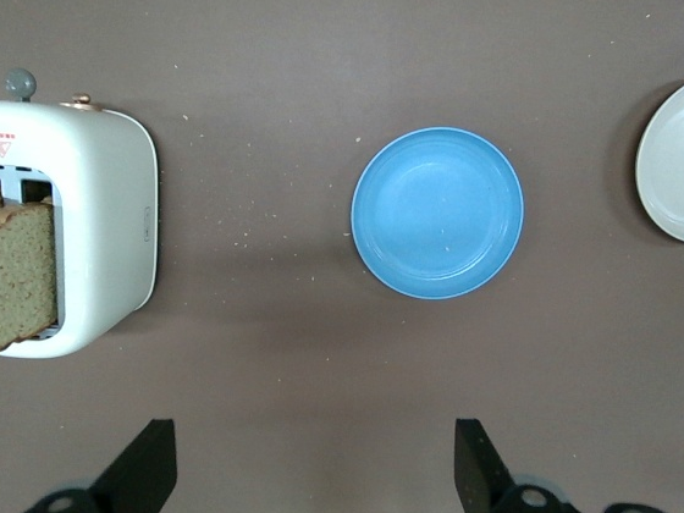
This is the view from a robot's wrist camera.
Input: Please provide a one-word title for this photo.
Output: Breakfast
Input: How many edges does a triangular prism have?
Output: A triangular prism has nine edges.
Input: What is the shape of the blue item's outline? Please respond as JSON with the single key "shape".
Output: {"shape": "circle"}
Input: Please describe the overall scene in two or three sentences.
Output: The photo looks down on a brownish-grey surface scattered with small crumbs. A white toaster holding bread is at the left, a blue plate lies near the centre, and a white plate is partly visible at the right edge. Two dark gripper fingers appear along the bottom.
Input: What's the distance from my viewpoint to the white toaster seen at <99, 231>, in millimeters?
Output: 415
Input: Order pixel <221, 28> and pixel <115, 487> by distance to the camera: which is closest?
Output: pixel <115, 487>
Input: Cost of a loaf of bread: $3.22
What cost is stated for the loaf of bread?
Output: $3.22
